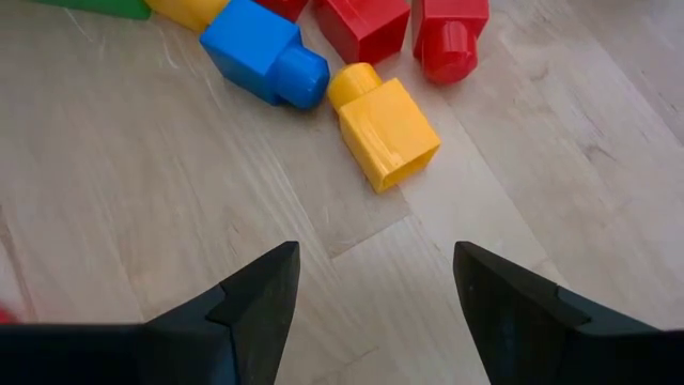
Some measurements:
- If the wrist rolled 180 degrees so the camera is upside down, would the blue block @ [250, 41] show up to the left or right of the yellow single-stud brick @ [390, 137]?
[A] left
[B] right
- [B] right
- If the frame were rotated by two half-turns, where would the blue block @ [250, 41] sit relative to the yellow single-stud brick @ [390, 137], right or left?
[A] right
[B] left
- [B] left
